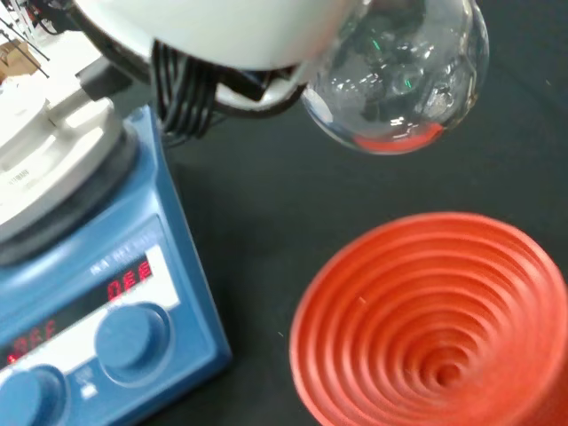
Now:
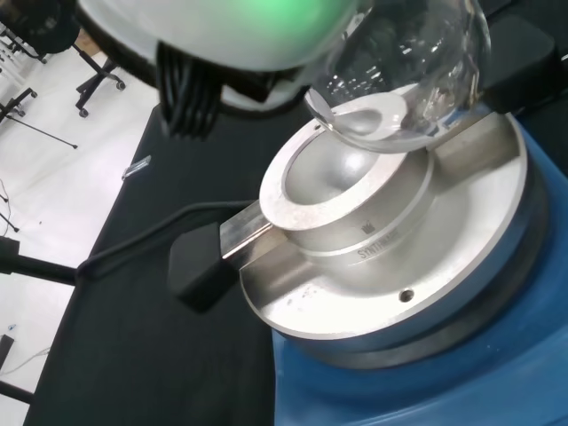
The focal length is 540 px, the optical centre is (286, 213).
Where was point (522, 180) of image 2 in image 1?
[98, 137]
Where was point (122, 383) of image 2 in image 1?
out of view
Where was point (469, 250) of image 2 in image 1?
[57, 174]
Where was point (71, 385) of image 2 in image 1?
out of view
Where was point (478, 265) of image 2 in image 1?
[58, 181]
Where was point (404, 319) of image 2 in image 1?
[11, 215]
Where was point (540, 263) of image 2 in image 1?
[117, 189]
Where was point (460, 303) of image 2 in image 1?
[51, 206]
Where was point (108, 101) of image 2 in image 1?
out of view
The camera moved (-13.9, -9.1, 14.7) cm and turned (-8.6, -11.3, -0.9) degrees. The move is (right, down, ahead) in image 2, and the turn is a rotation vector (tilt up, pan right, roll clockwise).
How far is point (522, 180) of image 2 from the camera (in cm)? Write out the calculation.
Same point in image 1: (98, 137)
Lens distortion: small
Without the rotation = (98, 137) rotated by (8.6, 11.3, 0.9) degrees = (209, 55)
Parallax in x = 209 - 522 = -313 px
Pixels from centre = 209 - 286 = -77 px
Depth = (focal length * move right - pixels from centre * move ahead) / parallax = (540 * (-13.9) - (-77) * 14.7) / (-313) = (-7506 - (-1131.9)) / (-313) = -6374.1 / (-313) = 20.4 cm
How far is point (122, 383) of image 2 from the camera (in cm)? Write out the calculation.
Same point in image 1: out of view, so can't triangulate
Depth ≈ 42.5 cm
